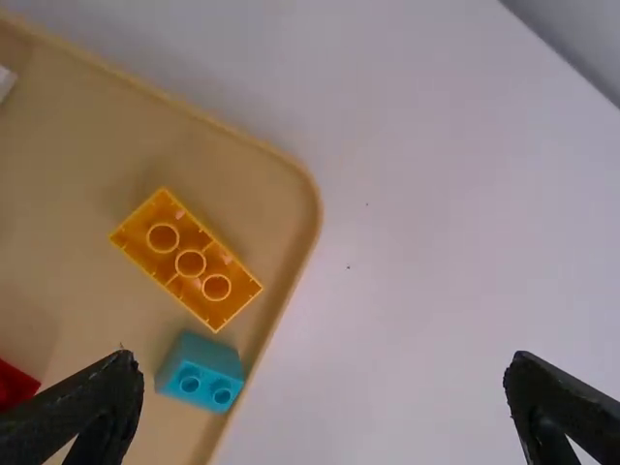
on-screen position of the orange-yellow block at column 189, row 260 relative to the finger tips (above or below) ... above
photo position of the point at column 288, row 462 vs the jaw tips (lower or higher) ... lower
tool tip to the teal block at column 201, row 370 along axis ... 6.0 cm
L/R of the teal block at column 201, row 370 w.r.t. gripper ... left
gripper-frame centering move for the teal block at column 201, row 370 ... left 5.5 cm / down 6.0 cm
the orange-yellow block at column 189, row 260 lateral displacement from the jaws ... left 5.9 cm
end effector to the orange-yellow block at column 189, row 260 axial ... 7.8 cm
